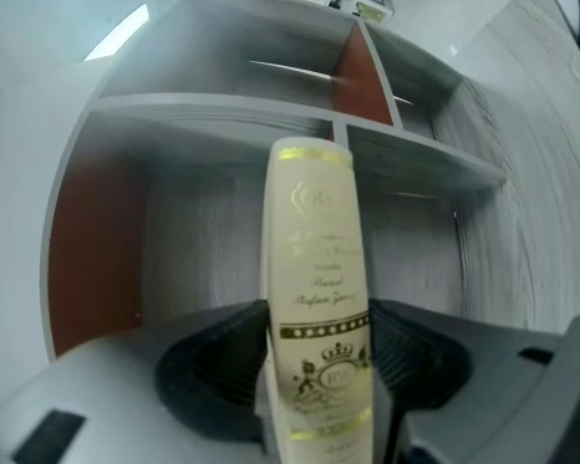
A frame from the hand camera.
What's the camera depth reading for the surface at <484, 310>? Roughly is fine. 23 centimeters
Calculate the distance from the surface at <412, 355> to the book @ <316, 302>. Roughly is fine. 4 centimeters
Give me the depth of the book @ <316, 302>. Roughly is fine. 8 centimeters
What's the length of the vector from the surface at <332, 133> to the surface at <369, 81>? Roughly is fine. 13 centimeters
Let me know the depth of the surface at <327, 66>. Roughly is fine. 28 centimeters
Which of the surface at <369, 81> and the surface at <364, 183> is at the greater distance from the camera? The surface at <364, 183>
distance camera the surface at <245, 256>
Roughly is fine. 24 centimeters
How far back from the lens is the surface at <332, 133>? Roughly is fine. 13 centimeters
